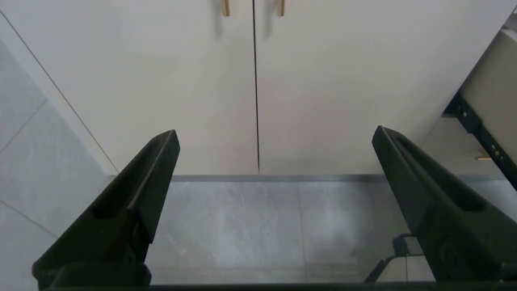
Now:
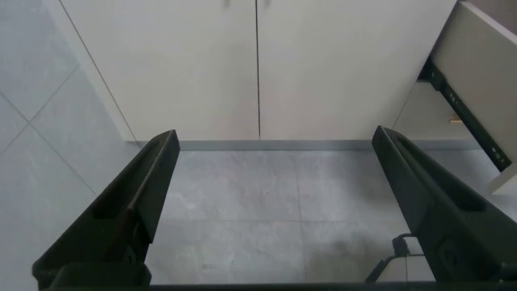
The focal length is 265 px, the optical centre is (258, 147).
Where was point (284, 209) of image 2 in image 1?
[287, 254]
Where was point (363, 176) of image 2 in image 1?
[374, 213]
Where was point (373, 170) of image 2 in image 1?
[386, 204]
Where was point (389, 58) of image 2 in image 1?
[411, 93]
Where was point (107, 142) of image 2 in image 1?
[85, 183]
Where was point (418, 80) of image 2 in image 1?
[444, 114]
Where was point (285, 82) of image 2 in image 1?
[288, 118]
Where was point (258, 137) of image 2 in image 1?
[257, 172]
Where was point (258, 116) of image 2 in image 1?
[257, 152]
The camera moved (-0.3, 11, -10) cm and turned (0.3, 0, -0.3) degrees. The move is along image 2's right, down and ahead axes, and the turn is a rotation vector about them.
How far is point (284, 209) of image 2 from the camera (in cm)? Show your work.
Same point in image 1: (287, 254)
Lens distortion: small
Corrected for the turn = (287, 254) rotated by (-0.3, 0, 0.3) degrees = (286, 256)
Shift in y = 256 − 209 = 47 px
Pixels from centre = 256 − 147 = 109 px
Depth = (focal length × move down − pixels from centre × move ahead) / shift = (265 × 11 − 109 × (-10)) / 47 = (2915 − (-1090)) / 47 = 4005 / 47 = 85.2 cm
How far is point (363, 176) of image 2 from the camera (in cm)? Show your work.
Same point in image 1: (374, 213)
Lens distortion: small
Corrected for the turn = (374, 213) rotated by (-0.3, 0, 0.3) degrees = (374, 215)
Shift in y = 215 − 176 = 39 px
Pixels from centre = 215 − 147 = 68 px
Depth = (focal length × move down − pixels from centre × move ahead) / shift = (265 × 11 − 68 × (-10)) / 39 = (2915 − (-680)) / 39 = 3595 / 39 = 92.2 cm
